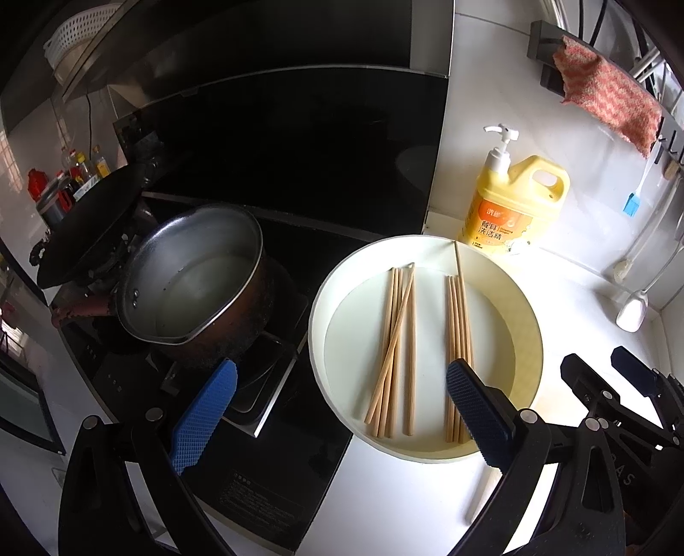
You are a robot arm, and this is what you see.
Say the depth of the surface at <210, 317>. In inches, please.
Looks like 8.0 in.
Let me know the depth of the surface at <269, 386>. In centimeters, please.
Approximately 30.9 cm.
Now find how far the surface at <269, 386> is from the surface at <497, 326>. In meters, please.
~0.325 m
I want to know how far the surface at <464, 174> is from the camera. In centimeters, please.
38.4 cm from the camera.
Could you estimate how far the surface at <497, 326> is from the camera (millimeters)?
Its depth is about 326 mm.
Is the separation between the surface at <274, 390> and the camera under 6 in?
nope
